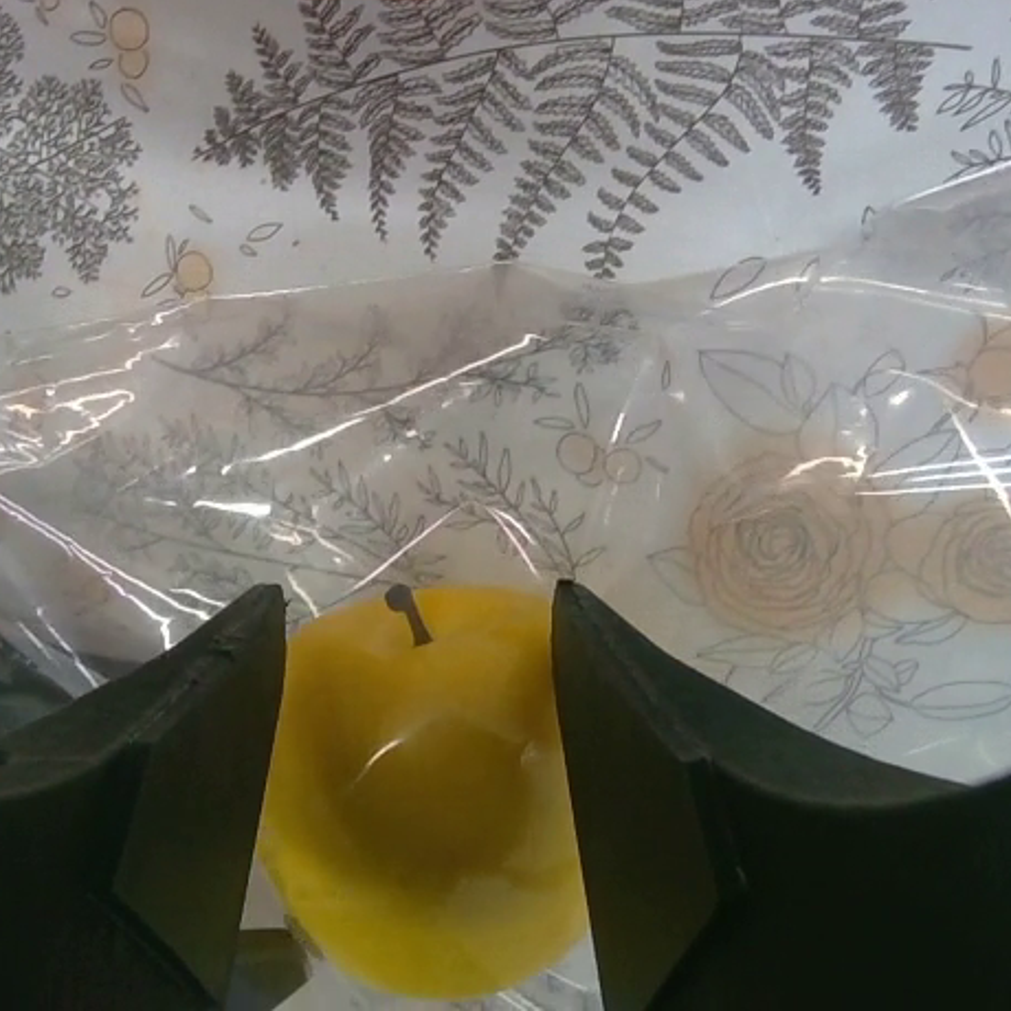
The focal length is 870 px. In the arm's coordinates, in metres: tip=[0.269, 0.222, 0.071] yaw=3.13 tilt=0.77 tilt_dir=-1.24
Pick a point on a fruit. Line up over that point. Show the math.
Fruit: pixel (416, 847)
Spot straight below the gripper: (497, 537)
Gap right in the picture ≈ 0.002 m
Gap up in the picture ≈ -0.041 m
Picture right, in the arm's axes = (cos(yaw), sin(yaw)) = (cos(3.13), sin(3.13)) = (-1.000, 0.012)
Picture up, in the arm's axes = (-sin(yaw), cos(yaw)) = (-0.012, -1.000)
Move = gap right · picture right + gap up · picture up = 0.002 · (-1.000, 0.012) + (-0.041) · (-0.012, -1.000) = (-0.002, 0.041) m
Goal = tip + move = (0.269, 0.222) + (-0.002, 0.041) = (0.267, 0.263) m
Distance to move = √((-0.002)² + 0.041²) = 0.041 m
Already lined up (within 0.02 m)? 0.041 ≥ 0.02, so no
